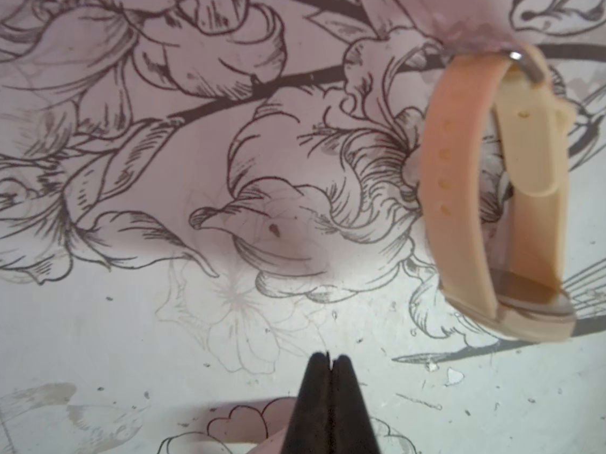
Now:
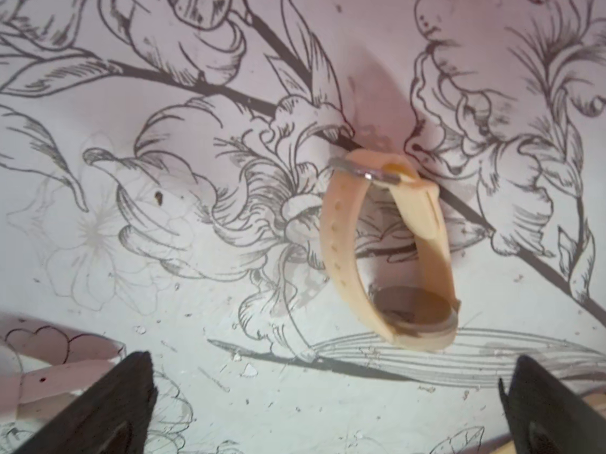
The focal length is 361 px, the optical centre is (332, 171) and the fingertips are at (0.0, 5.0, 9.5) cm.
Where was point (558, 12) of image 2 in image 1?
out of view
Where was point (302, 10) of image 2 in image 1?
out of view
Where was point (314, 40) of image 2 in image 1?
out of view
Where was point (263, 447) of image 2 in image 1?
out of view
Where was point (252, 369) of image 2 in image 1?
[455, 373]
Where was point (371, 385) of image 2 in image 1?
out of view
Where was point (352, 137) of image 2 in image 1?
[443, 50]
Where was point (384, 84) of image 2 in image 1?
out of view
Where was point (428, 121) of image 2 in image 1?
out of view
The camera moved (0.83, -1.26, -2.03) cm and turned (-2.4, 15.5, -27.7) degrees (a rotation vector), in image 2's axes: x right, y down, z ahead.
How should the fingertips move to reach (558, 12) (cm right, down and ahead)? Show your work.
Same point in image 1: out of view, so can't triangulate
Depth by eye: about 11.6 cm
Right of the camera: about 7.3 cm
Down from the camera: about -4.8 cm
From the fingertips = (right, down, depth) - fingertips = (7.3, -4.8, 11.6) - (0.0, 5.0, 9.5) = (7.3, -9.8, 2.1) cm
Would the fingertips close on that exact spot? no
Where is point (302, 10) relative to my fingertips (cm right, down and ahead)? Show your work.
Same point in image 1: out of view, so can't triangulate
Depth by eye: about 10.5 cm
Right of the camera: about -0.9 cm
Down from the camera: about -4.4 cm
From the fingertips = (right, down, depth) - fingertips = (-0.9, -4.4, 10.5) - (0.0, 5.0, 9.5) = (-0.9, -9.4, 1.0) cm
Would the fingertips close on that exact spot? no
